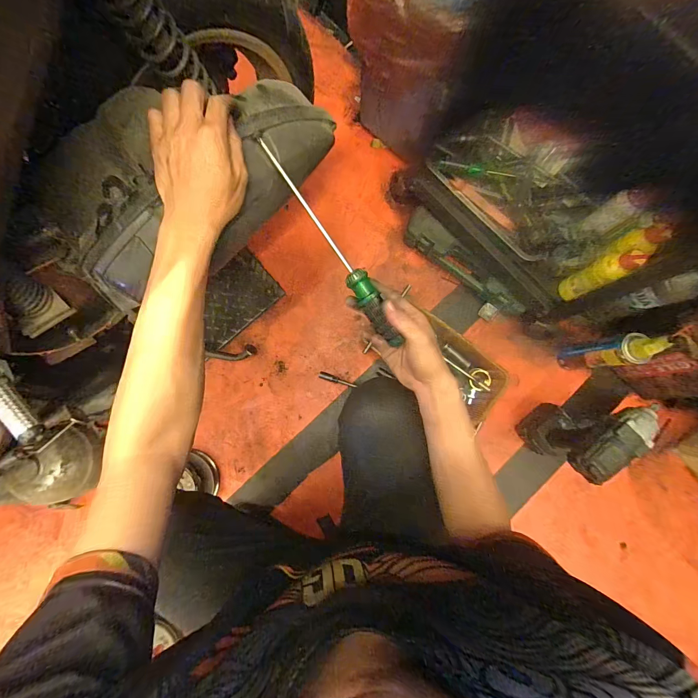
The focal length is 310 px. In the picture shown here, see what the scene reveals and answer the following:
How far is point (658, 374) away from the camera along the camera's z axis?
28.50 inches

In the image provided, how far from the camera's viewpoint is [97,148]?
1.099 ft

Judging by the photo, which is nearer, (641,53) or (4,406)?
(4,406)

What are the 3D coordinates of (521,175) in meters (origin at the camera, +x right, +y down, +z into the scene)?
(0.361, -0.364, 0.655)

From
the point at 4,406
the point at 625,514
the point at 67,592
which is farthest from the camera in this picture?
the point at 625,514

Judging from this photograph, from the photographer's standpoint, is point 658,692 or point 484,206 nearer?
point 658,692

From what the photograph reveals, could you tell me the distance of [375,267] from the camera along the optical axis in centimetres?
82.5

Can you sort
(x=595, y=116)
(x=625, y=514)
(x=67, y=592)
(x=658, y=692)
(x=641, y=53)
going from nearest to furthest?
(x=658, y=692) → (x=67, y=592) → (x=641, y=53) → (x=595, y=116) → (x=625, y=514)

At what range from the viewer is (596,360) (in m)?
0.697

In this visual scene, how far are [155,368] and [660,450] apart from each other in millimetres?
1124

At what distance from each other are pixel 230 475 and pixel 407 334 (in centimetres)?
61.4

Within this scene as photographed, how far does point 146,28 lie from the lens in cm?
30.7

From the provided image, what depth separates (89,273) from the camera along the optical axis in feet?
1.196

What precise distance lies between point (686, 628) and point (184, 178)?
1303mm

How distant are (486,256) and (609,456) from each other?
1.529 feet

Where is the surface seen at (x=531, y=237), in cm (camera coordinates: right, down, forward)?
(38.1, -23.4, 65.4)

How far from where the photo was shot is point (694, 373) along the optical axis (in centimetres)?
64.9

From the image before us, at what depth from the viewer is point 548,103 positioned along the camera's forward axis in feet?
2.203

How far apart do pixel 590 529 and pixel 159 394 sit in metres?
0.972

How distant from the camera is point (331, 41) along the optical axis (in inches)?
36.61

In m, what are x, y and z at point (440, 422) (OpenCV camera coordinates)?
(0.117, 0.094, 0.398)

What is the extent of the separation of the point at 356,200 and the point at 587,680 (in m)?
0.906
